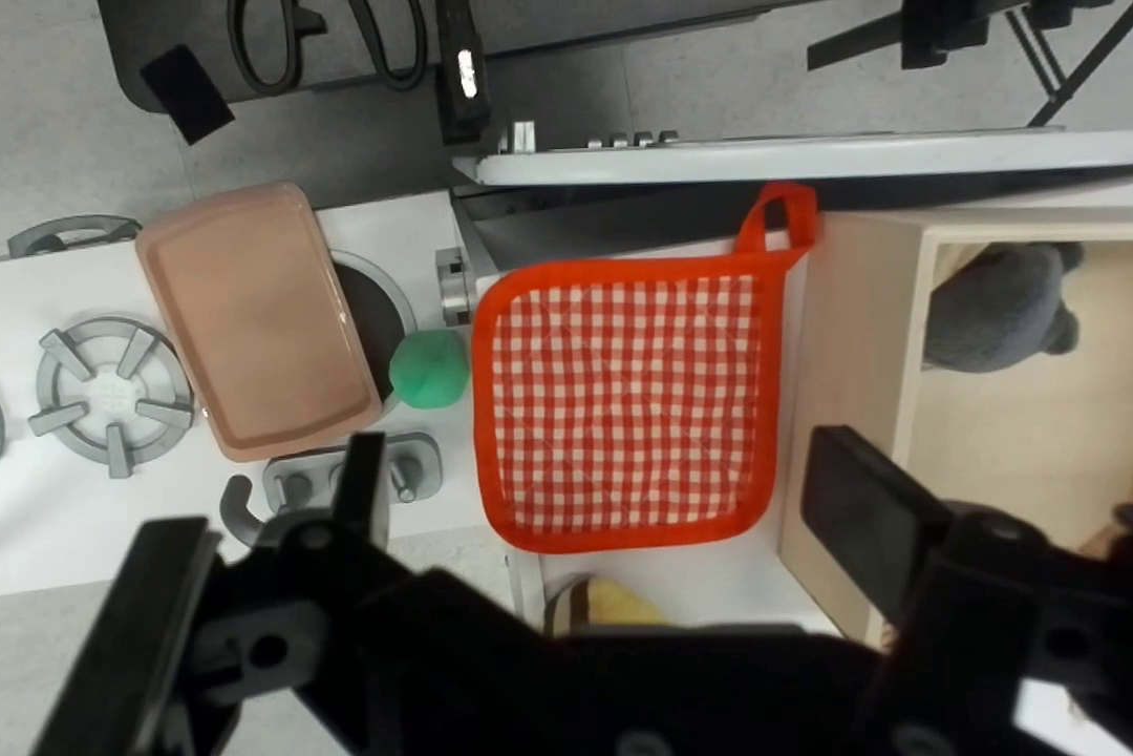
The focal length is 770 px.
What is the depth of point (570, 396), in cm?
26.8
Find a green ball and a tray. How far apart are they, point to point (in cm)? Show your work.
Green ball: at (429, 369), depth ≈ 60.6 cm
Tray: at (258, 319), depth ≈ 64.5 cm
Gap across the image ≈ 15.1 cm
Depth gap = 64.5 − 60.6 = 3.9 cm
Distance = √(gap across the image² + depth gap²) = √(15.1² + 3.9²) = 15.6 cm
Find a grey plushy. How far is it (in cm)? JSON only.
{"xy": [999, 311], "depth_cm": 21.0}
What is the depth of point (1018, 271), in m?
0.204
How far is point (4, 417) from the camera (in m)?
0.674
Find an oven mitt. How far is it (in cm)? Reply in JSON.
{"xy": [628, 403], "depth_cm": 27.4}
